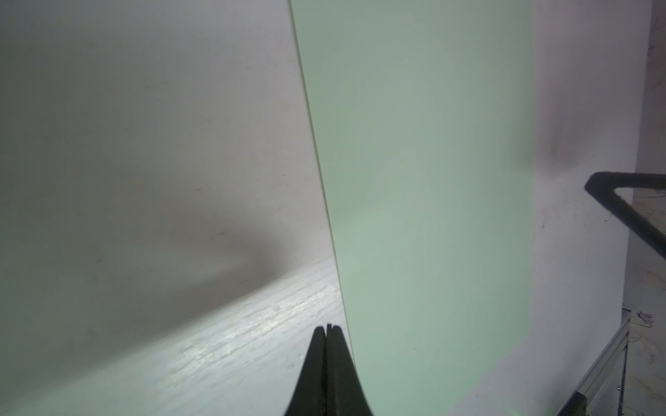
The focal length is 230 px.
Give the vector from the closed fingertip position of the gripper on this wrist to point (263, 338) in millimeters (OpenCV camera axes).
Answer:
(-34, 13, 24)

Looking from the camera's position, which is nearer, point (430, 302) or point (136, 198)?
point (136, 198)

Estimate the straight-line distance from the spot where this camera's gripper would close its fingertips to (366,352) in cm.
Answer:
7.0

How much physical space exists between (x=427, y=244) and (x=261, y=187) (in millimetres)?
118

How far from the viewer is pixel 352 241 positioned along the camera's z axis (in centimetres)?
13.4

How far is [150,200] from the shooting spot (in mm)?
91

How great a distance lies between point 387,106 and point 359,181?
44 mm

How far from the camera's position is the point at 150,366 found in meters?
0.10

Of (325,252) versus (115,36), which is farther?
(325,252)

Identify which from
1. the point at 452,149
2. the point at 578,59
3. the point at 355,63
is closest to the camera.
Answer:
the point at 355,63

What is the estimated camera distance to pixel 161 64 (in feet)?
0.29

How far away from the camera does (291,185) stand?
0.377 feet

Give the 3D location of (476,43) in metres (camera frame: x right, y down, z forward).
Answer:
(0.100, -0.103, 0.159)

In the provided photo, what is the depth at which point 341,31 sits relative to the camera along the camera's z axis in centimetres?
11.6

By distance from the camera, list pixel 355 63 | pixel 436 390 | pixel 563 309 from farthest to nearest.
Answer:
pixel 563 309
pixel 436 390
pixel 355 63

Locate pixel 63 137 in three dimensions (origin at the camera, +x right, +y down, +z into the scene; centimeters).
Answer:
(-9.0, -2.1, 7.9)

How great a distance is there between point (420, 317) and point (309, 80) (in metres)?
0.16

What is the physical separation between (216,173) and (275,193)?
0.088 feet

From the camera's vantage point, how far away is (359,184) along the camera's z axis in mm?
131

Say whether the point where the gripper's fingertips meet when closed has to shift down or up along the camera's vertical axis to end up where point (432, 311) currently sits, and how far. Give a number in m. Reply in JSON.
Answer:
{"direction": "down", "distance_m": 0.024}

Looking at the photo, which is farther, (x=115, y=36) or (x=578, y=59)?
(x=578, y=59)

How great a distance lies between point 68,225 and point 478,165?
227mm

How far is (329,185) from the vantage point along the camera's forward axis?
4.85 inches

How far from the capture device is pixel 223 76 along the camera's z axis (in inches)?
3.80

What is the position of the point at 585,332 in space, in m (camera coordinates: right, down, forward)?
(0.366, 0.171, 0.332)

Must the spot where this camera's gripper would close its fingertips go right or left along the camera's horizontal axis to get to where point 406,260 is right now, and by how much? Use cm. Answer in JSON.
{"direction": "right", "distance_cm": 5.1}

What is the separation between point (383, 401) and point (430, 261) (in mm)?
97
